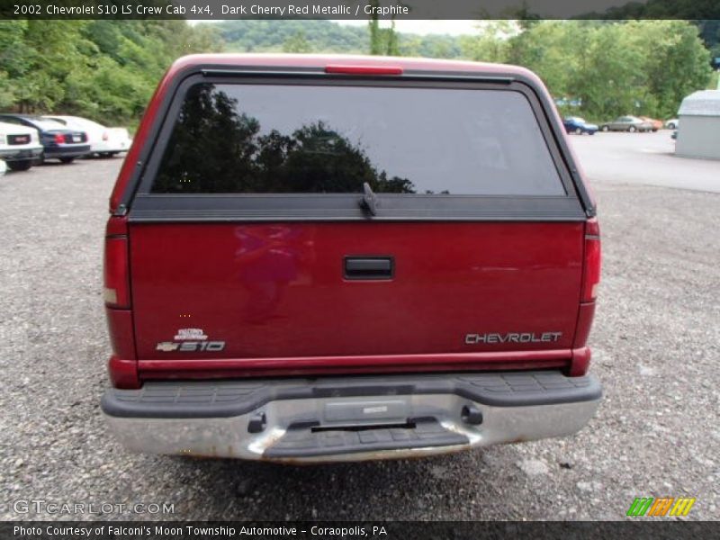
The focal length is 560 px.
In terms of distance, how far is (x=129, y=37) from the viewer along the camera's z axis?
4159 cm

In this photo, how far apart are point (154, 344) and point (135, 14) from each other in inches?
1919

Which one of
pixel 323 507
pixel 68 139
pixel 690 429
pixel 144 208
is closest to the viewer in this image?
pixel 144 208

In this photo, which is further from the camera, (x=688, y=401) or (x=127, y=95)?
(x=127, y=95)

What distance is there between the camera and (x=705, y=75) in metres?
64.8

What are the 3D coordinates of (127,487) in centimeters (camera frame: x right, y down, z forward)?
(-117, 110, 282)

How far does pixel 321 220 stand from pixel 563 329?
119 centimetres

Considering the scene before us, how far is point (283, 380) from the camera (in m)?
2.42

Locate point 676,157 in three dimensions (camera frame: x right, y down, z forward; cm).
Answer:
(1368, -485, 2420)

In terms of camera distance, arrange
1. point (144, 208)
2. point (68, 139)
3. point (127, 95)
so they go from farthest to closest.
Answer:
point (127, 95)
point (68, 139)
point (144, 208)

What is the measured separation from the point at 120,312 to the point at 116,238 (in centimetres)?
30

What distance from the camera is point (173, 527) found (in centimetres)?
257

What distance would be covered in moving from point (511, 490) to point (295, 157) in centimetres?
200

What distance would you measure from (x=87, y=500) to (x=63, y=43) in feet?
88.6

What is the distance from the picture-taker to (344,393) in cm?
236

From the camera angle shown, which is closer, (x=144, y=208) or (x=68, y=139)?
(x=144, y=208)

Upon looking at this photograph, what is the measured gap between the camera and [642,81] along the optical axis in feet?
215

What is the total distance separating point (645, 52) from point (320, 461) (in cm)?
7666

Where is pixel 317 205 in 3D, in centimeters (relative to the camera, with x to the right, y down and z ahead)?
(-18, -27, 233)

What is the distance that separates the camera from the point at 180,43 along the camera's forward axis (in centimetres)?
5091

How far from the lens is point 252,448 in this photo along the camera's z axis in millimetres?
2238

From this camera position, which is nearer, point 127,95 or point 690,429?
point 690,429

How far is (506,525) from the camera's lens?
263 centimetres
